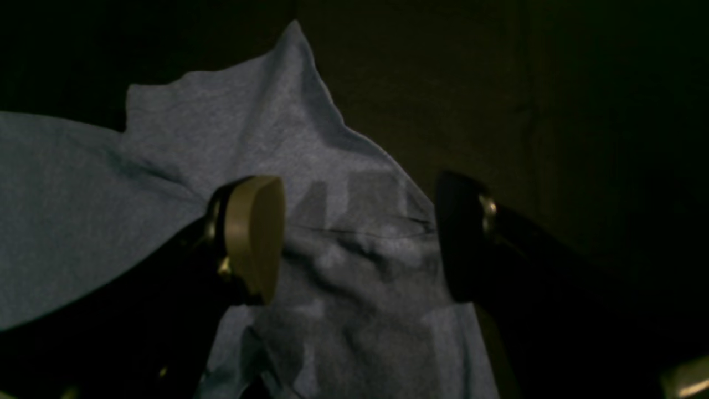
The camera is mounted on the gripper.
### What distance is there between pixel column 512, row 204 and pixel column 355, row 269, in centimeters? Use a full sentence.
The actual distance between pixel column 512, row 204 and pixel column 355, row 269 is close to 13.5 centimeters.

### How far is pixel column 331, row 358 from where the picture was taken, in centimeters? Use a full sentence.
From the lens, pixel column 331, row 358 is about 20.5 centimeters away.

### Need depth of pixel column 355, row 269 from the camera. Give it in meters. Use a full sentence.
Pixel column 355, row 269 lies at roughly 0.221 meters from the camera.

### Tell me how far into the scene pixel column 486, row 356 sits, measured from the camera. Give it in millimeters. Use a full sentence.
The distance between the lens and pixel column 486, row 356 is 213 millimeters.

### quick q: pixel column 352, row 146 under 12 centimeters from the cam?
no

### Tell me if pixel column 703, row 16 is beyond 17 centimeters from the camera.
yes

